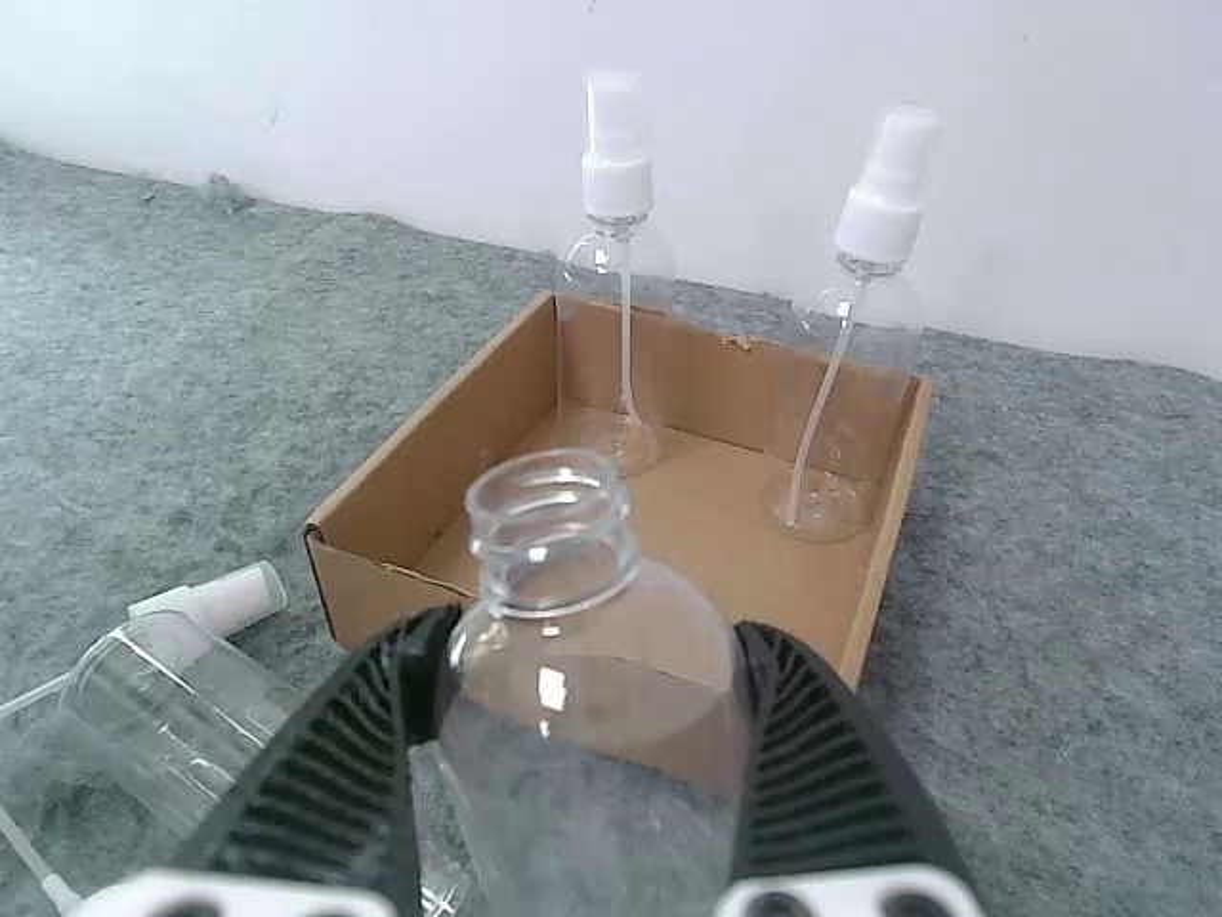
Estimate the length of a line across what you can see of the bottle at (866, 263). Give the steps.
True span: about 14.2 cm
Opposite edges: (813, 541), (897, 108)
Span in pixels = sqrt((897 - 813)^2 + (541 - 108)^2) = 441 px
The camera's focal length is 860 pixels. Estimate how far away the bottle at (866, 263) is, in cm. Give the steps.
Depth = focal length * true span / span in pixels = 860 * 14.2 / 441 = 27.7 cm
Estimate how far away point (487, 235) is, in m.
0.481
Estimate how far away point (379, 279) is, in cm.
44.7
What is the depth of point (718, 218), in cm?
43.5
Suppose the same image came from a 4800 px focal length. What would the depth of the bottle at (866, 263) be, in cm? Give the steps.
Depth = focal length * true span / span in pixels = 4800 * 14.2 / 441 = 154.6 cm
